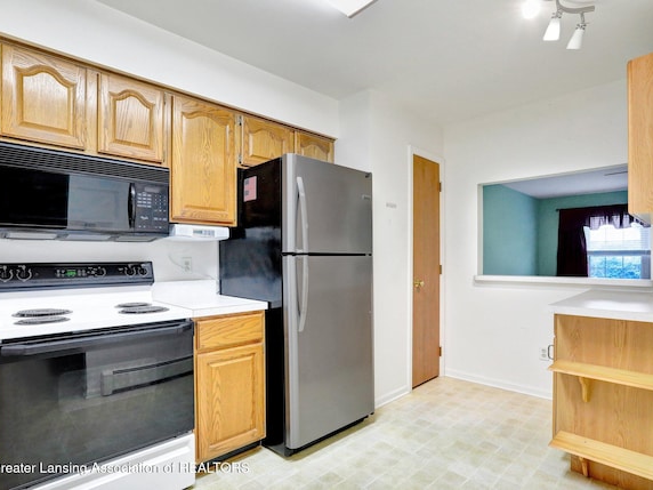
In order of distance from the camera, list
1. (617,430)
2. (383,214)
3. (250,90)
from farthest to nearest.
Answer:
(383,214), (250,90), (617,430)

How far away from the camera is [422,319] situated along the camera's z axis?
349 centimetres

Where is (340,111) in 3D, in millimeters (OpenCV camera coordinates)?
(119, -1124, 3151)

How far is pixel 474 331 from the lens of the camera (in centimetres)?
358

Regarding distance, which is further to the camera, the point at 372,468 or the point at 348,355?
the point at 348,355

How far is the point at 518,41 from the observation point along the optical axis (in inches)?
89.1

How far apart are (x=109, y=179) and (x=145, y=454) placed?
4.58ft

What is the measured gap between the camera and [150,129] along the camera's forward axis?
83.5 inches

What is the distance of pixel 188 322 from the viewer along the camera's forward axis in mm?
1931

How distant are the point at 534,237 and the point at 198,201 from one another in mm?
4439

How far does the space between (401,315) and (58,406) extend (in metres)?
2.43

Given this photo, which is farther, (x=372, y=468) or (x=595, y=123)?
(x=595, y=123)

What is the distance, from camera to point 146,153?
2.11 m

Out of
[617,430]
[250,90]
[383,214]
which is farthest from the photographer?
[383,214]

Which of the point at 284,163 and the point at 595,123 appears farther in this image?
the point at 595,123

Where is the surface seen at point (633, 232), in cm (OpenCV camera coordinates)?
(279, -11, 346)

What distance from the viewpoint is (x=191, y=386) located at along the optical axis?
1.93m

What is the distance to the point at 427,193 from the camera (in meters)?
3.56

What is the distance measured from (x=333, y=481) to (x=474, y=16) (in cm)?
258

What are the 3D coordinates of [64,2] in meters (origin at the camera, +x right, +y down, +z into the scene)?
(-1.28, -1.18, 1.80)

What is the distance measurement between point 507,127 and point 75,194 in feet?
11.0

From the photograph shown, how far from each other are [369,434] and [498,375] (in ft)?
5.17

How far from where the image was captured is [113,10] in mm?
1945
